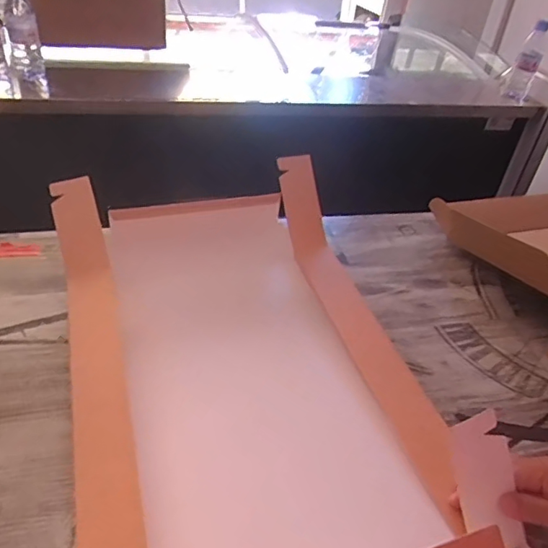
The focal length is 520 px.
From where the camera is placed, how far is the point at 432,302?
773 mm

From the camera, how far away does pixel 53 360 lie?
626 mm

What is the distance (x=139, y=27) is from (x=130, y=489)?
3.409 ft

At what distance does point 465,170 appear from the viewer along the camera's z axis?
1.421 m

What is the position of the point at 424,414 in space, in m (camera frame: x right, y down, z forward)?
(0.176, 0.164, 0.606)

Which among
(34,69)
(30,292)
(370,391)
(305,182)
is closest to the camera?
(370,391)

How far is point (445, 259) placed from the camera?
866 mm

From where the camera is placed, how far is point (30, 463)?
0.523 meters

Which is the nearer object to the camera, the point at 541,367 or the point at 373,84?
the point at 541,367

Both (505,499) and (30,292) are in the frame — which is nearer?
(505,499)

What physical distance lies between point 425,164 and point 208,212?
0.814 meters

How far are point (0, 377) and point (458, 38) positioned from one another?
1.624 m

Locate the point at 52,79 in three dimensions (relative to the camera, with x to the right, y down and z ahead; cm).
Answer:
(-47.2, -41.4, 110.3)

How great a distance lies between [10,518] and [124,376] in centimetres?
16.5

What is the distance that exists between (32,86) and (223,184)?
49.9 centimetres

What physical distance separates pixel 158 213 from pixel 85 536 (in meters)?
0.415

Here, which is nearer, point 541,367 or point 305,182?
point 541,367

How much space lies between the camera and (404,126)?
123.2 cm

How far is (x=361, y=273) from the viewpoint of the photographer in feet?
2.660

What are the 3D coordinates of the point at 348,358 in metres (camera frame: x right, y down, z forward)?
(0.098, 0.109, 0.675)

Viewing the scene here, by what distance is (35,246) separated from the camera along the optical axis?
795 mm

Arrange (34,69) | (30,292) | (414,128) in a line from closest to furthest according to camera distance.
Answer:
1. (30,292)
2. (34,69)
3. (414,128)

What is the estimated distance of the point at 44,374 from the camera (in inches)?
23.93
